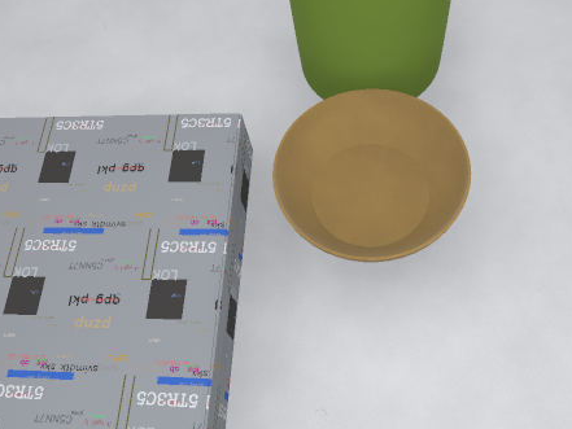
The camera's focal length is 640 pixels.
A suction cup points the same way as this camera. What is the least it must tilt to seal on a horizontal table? 26°
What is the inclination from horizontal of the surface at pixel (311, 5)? 90°
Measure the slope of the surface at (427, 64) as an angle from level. 88°
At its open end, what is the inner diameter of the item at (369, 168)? 8.1 centimetres
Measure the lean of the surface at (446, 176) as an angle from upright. 37°
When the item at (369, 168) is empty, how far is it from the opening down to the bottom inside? 2.3 centimetres
